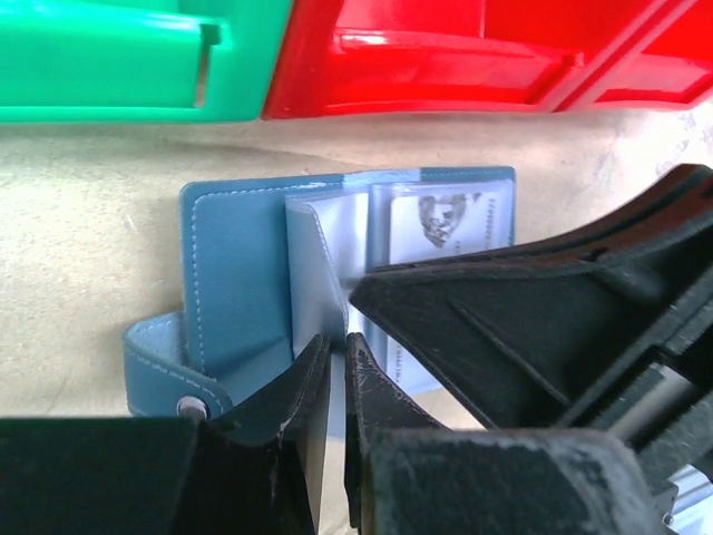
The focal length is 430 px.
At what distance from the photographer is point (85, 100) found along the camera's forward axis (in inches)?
3.58

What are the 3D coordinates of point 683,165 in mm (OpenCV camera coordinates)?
(106, -35, 141)

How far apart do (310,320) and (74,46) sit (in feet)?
0.319

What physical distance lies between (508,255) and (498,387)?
4.4cm

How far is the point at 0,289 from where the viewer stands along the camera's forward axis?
0.391ft

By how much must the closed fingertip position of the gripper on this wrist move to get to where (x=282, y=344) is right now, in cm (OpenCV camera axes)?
(-2.0, 0.2, 0.7)

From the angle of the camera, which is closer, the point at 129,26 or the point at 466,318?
the point at 129,26

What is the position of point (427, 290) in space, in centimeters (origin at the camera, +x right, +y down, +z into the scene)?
(2.2, 0.7, 14.9)

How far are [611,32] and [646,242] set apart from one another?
7.5 centimetres

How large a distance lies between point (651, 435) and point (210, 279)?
0.442ft

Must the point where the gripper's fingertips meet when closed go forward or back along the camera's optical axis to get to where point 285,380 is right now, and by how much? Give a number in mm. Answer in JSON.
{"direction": "back", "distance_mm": 50}

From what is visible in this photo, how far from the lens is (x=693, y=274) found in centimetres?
11.2

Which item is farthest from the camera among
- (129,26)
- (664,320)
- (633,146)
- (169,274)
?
(633,146)

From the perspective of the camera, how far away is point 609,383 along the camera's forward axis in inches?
4.75

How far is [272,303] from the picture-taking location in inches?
5.88

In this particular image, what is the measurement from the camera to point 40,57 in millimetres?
81

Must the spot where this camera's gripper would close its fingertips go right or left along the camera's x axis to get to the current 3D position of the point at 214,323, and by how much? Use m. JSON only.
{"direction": "left", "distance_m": 0.039}

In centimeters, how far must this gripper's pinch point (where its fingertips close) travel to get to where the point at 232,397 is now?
4.1

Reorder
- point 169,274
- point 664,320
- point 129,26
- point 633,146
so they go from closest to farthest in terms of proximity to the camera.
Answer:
point 129,26
point 664,320
point 169,274
point 633,146

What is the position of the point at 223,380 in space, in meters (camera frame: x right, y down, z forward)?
(-0.047, 0.037, 0.145)

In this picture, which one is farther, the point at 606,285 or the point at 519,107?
the point at 519,107

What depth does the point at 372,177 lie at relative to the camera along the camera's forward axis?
0.160 meters

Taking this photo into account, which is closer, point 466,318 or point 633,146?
point 466,318

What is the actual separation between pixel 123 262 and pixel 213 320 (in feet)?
0.107

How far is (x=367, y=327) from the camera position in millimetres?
176

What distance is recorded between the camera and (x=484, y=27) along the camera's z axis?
177 mm
